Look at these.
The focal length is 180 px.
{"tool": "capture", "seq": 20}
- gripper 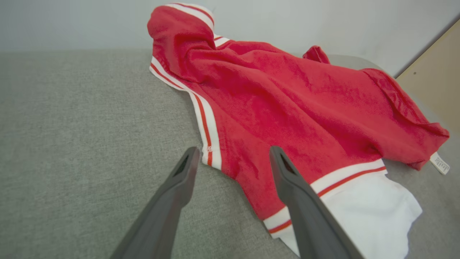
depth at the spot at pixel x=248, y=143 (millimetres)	156
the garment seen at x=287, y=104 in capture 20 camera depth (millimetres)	179
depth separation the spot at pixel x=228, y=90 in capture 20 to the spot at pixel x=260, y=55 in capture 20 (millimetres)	36
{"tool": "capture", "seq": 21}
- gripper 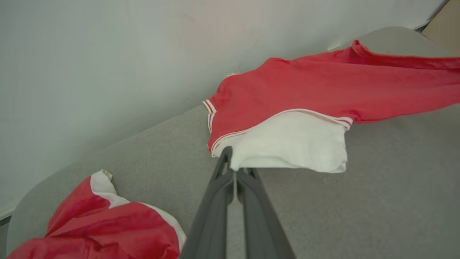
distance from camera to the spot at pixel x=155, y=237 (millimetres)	211
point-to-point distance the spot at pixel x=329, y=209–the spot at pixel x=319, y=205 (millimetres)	15
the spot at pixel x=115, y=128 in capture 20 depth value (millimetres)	147
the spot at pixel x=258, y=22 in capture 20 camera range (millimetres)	477
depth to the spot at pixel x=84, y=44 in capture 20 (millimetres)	359
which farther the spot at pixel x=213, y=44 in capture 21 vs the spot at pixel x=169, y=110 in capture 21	spot at pixel x=169, y=110 in capture 21
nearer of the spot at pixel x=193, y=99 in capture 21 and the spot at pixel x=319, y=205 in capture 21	spot at pixel x=319, y=205 in capture 21
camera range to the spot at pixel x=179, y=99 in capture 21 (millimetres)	478
